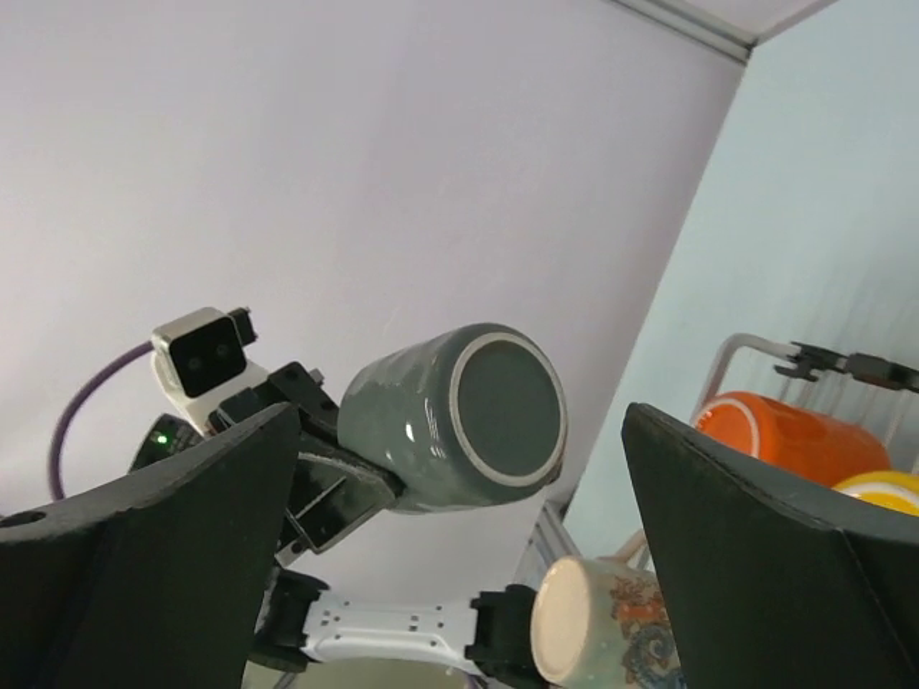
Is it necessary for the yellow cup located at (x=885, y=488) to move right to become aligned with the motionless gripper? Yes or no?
no

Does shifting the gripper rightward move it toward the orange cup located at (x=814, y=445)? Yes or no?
yes

